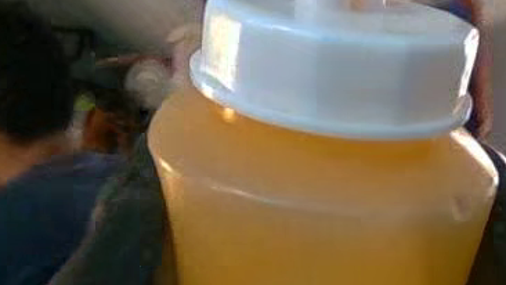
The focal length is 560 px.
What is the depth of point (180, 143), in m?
0.065
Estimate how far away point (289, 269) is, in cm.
6.2
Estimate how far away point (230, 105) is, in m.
0.065
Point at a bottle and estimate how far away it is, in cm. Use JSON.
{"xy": [329, 188], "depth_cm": 5.9}
